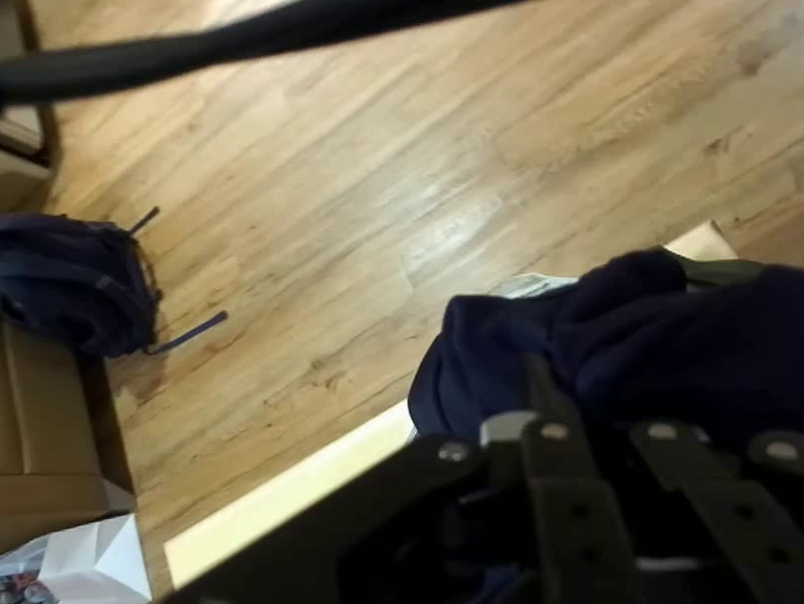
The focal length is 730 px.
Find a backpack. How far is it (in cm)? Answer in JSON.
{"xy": [67, 283], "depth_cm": 181.1}
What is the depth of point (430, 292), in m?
1.672
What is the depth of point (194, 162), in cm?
209.0
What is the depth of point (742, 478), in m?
0.118
